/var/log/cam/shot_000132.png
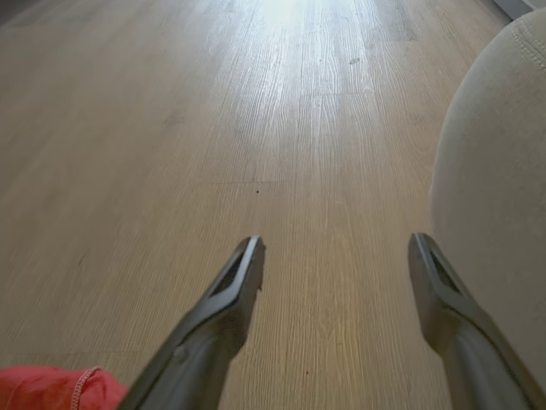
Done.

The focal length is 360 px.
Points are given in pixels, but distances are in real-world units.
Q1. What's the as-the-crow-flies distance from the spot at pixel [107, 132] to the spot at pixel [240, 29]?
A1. 0.573 meters

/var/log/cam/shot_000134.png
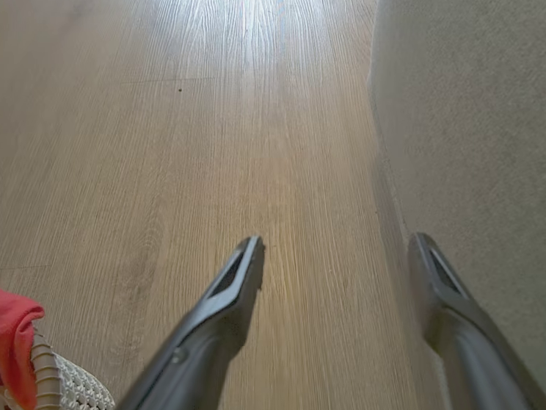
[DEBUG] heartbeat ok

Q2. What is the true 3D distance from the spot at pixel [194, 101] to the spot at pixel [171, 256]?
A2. 0.247 meters

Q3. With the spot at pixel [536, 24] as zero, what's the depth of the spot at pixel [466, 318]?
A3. -0.050 meters

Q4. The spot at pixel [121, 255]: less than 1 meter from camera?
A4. Yes

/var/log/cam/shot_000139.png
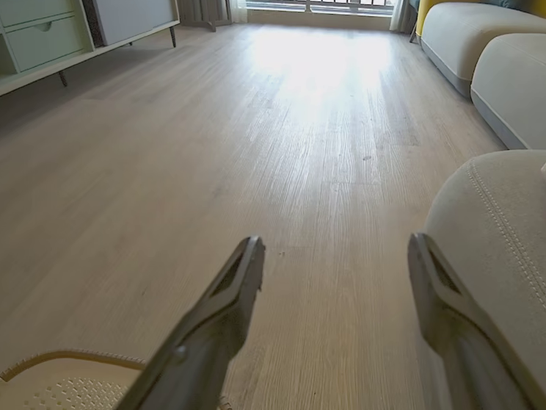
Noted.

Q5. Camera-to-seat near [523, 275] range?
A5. 0.297 meters

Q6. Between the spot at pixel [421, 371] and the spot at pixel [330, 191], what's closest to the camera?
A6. The spot at pixel [421, 371]

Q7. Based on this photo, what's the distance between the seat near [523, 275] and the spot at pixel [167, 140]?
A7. 1.234 meters

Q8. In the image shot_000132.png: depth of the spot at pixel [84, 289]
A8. 0.572 meters

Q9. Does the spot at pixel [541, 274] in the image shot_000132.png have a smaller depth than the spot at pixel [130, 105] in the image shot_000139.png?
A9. Yes

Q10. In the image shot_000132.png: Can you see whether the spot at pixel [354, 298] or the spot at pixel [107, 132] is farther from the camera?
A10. The spot at pixel [107, 132]

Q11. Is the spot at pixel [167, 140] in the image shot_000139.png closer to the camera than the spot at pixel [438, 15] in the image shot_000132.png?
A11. No

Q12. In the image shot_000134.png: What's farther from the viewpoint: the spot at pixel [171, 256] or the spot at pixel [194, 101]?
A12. The spot at pixel [194, 101]

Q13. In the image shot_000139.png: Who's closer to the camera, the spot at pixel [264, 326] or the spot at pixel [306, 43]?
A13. The spot at pixel [264, 326]

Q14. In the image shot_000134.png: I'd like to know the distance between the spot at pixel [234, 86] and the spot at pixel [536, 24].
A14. 0.488 meters

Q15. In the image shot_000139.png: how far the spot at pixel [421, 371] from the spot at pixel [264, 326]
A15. 0.280 meters

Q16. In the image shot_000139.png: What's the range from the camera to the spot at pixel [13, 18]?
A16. 1.337 meters

